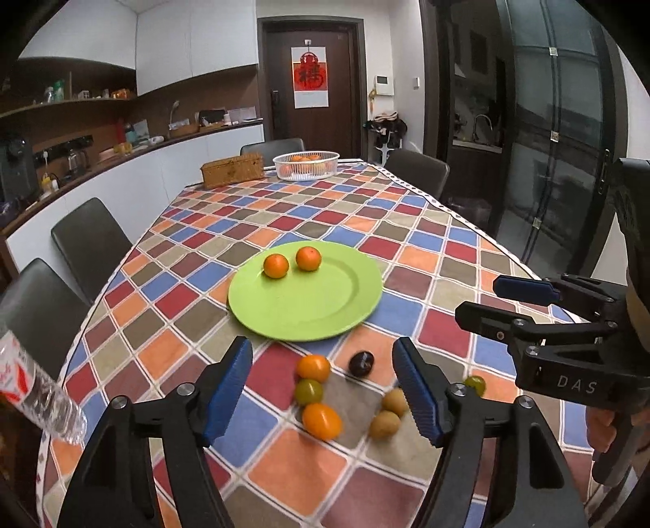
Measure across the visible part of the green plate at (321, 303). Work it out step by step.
Real size ≈ 21.5 cm
Opposite edges: (228, 296), (382, 286)
Apparent size = √((382 − 228)² + (296 − 286)²) = 154 px
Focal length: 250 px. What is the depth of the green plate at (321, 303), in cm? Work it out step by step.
Depth = focal length × real size ÷ apparent size = 250 × 21.5 ÷ 154 = 34.9 cm
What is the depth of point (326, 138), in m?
2.230
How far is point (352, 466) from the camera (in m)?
0.172
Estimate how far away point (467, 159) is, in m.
1.770
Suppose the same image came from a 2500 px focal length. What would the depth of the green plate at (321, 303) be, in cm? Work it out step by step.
Depth = focal length × real size ÷ apparent size = 2500 × 21.5 ÷ 154 = 349.0 cm
